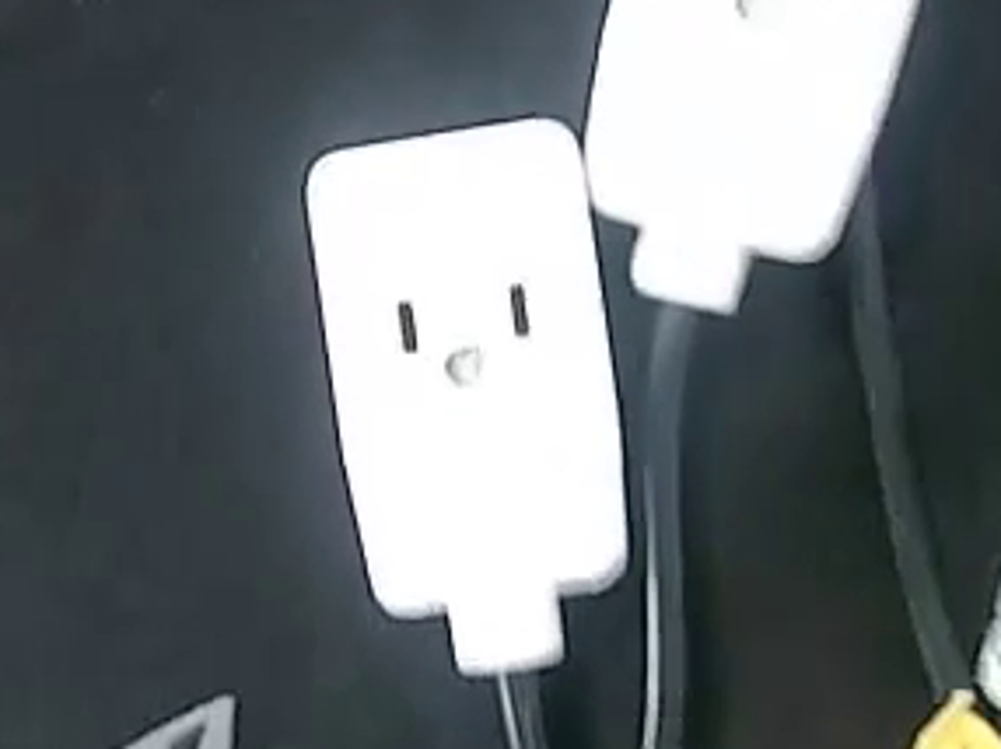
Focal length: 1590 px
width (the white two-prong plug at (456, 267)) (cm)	3.0
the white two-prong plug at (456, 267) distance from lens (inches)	6.6
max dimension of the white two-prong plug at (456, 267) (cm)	5.8
